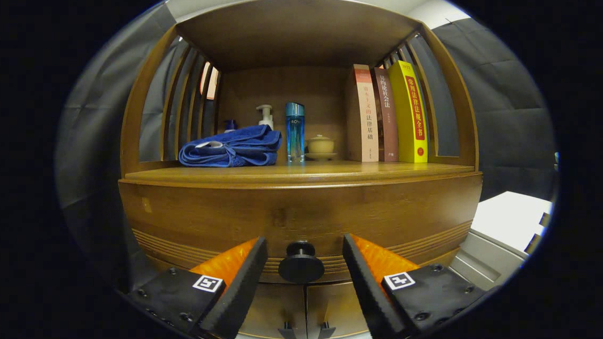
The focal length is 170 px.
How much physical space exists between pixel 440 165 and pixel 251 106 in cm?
55.3

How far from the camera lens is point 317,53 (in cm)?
43.4

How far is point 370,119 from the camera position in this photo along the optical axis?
359 millimetres

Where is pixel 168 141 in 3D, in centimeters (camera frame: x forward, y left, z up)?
(28.9, 28.5, 6.8)

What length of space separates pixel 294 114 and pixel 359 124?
0.610ft

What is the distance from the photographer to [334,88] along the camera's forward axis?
530mm

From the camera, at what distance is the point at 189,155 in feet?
0.934

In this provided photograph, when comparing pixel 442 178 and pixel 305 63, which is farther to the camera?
pixel 305 63

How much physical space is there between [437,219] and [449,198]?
0.127ft

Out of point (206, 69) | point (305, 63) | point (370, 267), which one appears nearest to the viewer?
point (370, 267)

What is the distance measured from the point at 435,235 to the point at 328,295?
0.175 metres

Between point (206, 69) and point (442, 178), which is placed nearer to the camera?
point (442, 178)

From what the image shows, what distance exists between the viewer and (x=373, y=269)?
0.275ft

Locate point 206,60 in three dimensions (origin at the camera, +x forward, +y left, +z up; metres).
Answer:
(0.372, 0.295, 0.390)

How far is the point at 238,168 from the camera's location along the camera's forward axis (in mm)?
251

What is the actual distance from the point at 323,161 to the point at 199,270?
40.7 centimetres

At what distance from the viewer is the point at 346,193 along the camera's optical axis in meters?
0.168

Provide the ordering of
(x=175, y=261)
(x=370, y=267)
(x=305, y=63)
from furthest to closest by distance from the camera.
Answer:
(x=305, y=63), (x=175, y=261), (x=370, y=267)

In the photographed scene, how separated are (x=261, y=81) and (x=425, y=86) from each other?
1.645 ft

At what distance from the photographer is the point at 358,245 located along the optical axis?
12.5 cm

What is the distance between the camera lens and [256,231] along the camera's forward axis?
0.556 feet

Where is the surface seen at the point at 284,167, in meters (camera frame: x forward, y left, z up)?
(0.276, 0.027, 0.004)
